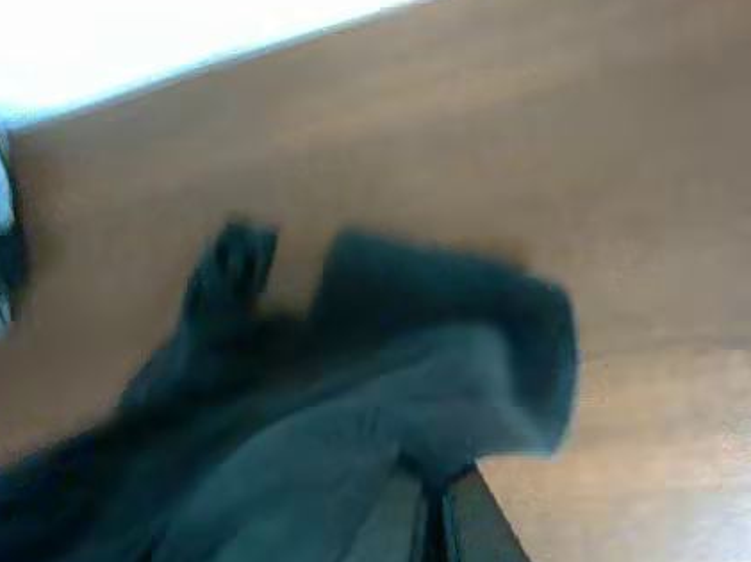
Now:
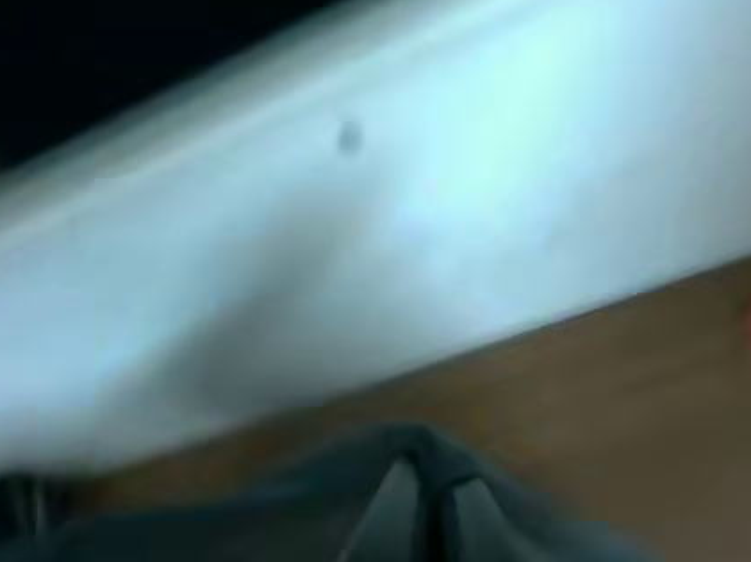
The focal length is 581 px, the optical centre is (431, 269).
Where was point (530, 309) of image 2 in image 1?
out of view
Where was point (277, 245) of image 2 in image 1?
out of view
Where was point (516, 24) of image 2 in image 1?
out of view
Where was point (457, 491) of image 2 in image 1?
on the gripper
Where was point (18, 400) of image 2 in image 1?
out of view
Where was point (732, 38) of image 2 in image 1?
out of view
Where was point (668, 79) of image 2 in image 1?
out of view
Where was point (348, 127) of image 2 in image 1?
out of view
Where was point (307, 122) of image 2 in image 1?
out of view
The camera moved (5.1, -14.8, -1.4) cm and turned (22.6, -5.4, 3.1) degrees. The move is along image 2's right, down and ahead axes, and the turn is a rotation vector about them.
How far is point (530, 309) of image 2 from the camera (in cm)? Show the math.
Match in image 1: out of view, so can't triangulate
Estimated depth ≈ 64.3 cm
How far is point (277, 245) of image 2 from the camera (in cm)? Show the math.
Match in image 1: out of view, so can't triangulate
Estimated depth ≈ 51.4 cm
